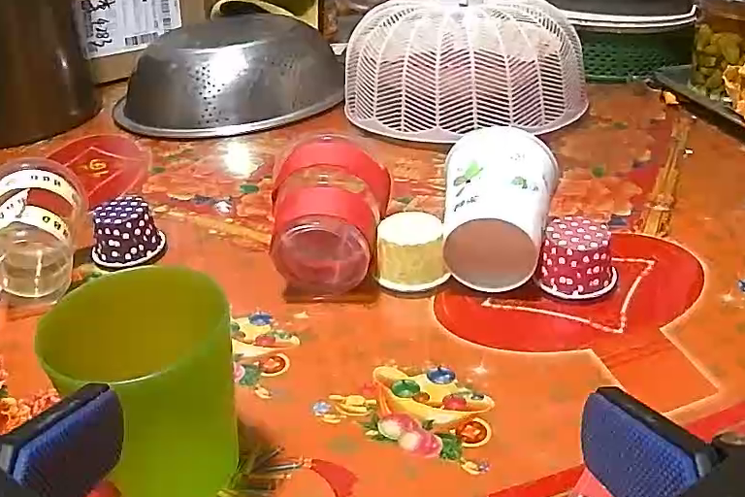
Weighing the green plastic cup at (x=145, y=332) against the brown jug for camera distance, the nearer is the green plastic cup.
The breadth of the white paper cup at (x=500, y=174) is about 2.2 inches.
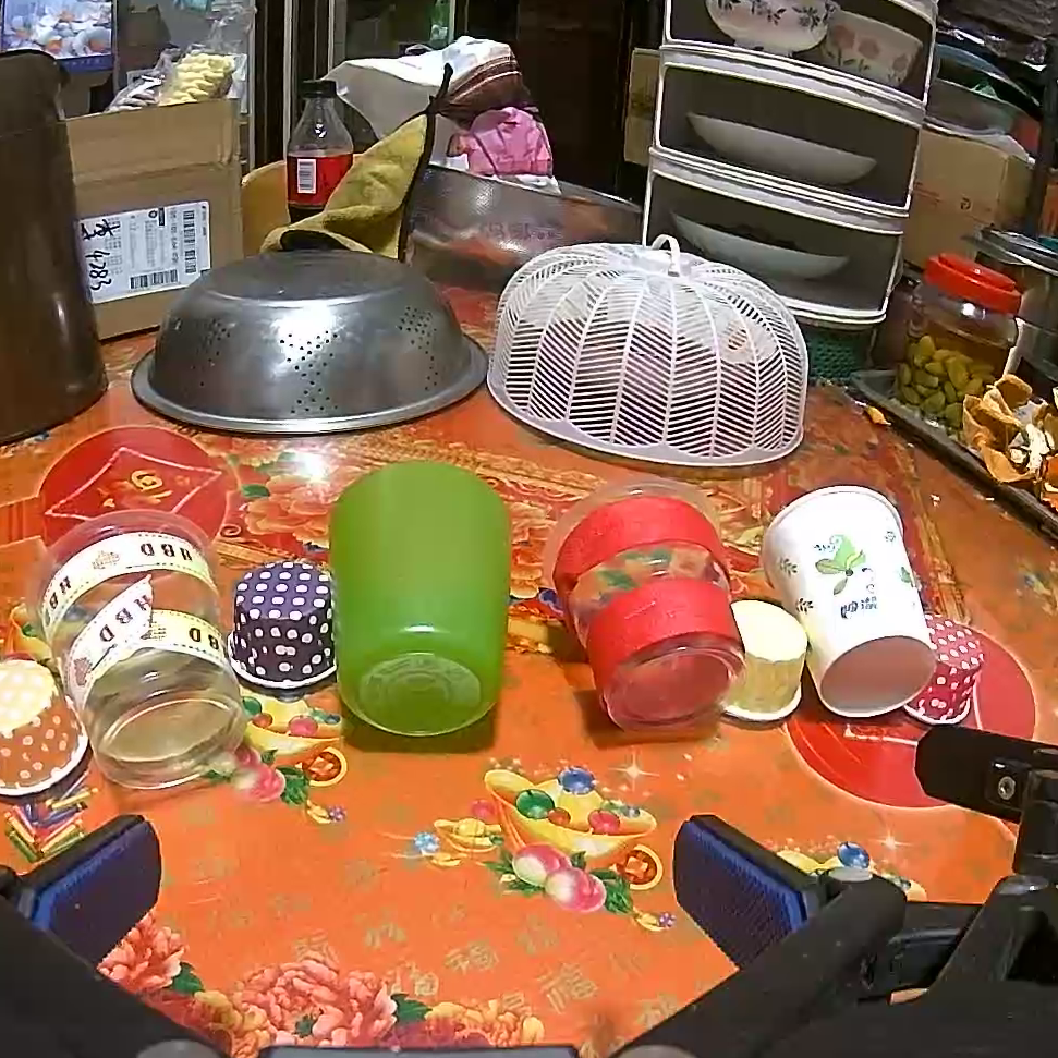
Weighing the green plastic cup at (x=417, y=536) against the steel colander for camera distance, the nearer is the green plastic cup.
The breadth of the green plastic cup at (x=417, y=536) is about 2.4 inches.
